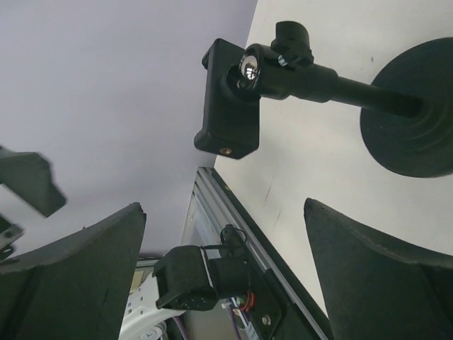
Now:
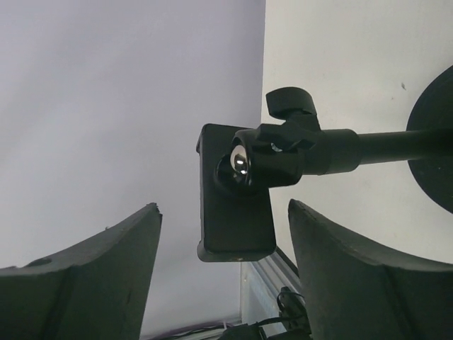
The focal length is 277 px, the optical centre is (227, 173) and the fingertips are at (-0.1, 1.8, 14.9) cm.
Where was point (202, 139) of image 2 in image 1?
[213, 51]
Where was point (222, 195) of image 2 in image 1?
[225, 96]
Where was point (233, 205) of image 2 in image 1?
[231, 107]
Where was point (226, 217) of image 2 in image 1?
[225, 114]
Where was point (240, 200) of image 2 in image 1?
[237, 105]
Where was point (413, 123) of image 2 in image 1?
[375, 83]
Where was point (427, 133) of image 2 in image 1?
[383, 91]
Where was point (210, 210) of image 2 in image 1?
[214, 106]
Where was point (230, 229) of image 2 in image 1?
[227, 124]
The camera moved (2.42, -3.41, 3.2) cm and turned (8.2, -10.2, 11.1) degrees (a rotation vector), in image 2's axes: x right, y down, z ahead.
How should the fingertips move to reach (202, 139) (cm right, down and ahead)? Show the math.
In image 1: (213, 51)
Lens distortion: small
With the camera's turn undone = (213, 51) rotated by (-8.2, 10.2, -11.1) degrees = (243, 96)
Shift in y = 96 - 139 = -43 px
Pixels from centre = 96 - 173 = -77 px
Depth = (focal length * move down - pixels from centre * move ahead) / shift = (277 * (-3.41) - (-77) * 3.2) / (-43) = (-944.57 - (-246.4)) / (-43) = -698.17 / (-43) = 16.2 cm
Right of the camera = (x - centre x) * depth / focal length = (202 - 227) * 16.2 / 277 = -1.5 cm
Down from the camera = (y - centre y) * depth / focal length = (139 - 173) * 16.2 / 277 = -2.0 cm
From the fingertips = (right, down, depth) - fingertips = (-1.5, -2.0, 16.2) - (-0.1, 1.8, 14.9) = (-1.4, -3.8, 1.3) cm
If I closed now, would that point be between the fingertips? no
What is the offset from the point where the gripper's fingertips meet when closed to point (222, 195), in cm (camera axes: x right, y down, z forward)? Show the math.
In image 1: (225, 96)
Lens distortion: small
With the camera's turn undone = (225, 96) rotated by (-8.2, 10.2, -11.1) degrees = (263, 134)
Shift in y = 134 - 195 = -61 px
Pixels from centre = 134 - 173 = -39 px
Depth = (focal length * move down - pixels from centre * move ahead) / shift = (277 * (-3.41) - (-39) * 3.2) / (-61) = (-944.57 - (-124.8)) / (-61) = -819.77 / (-61) = 13.4 cm
Right of the camera = (x - centre x) * depth / focal length = (222 - 227) * 13.4 / 277 = -0.2 cm
Down from the camera = (y - centre y) * depth / focal length = (195 - 173) * 13.4 / 277 = 1.1 cm
From the fingertips = (right, down, depth) - fingertips = (-0.2, 1.1, 13.4) - (-0.1, 1.8, 14.9) = (-0.1, -0.7, -1.5) cm
If I closed now, would that point be between the fingertips? maybe
